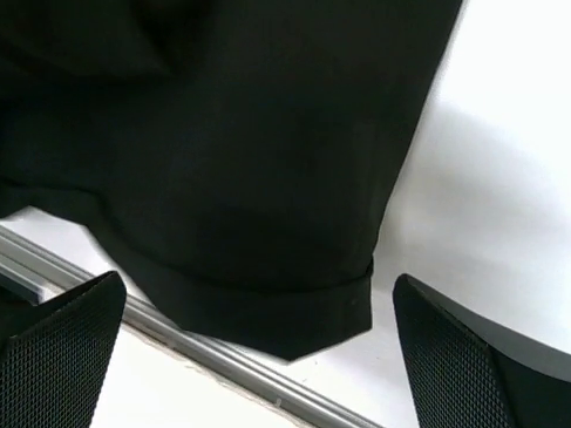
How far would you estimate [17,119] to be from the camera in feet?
0.890

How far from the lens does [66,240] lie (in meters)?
0.342

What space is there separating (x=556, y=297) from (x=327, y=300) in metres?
0.111

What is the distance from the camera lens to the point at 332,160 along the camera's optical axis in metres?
0.207

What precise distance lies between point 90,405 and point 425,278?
0.177 meters

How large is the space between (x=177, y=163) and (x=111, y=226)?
0.251 ft

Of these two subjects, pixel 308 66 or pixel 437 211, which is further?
pixel 437 211

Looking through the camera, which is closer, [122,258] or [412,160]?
[412,160]

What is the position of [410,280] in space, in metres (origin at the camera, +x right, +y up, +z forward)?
(0.038, -0.020, 0.139)

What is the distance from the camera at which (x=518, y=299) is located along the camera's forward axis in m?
0.228

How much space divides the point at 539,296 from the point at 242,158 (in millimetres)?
159

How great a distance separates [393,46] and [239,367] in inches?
9.29

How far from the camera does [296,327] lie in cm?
21.9

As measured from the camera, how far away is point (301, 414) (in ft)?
1.046

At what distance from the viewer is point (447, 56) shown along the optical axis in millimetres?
199

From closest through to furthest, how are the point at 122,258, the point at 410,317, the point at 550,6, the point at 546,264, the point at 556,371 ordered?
1. the point at 556,371
2. the point at 410,317
3. the point at 550,6
4. the point at 546,264
5. the point at 122,258

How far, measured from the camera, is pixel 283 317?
217mm

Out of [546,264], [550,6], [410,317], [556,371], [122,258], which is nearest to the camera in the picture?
[556,371]

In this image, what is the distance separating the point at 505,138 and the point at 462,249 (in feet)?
0.188

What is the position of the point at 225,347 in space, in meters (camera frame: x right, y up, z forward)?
(-0.043, -0.096, 0.326)

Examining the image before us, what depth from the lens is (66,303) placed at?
112mm

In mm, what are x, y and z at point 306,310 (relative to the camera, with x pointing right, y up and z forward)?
(10, -46, 216)
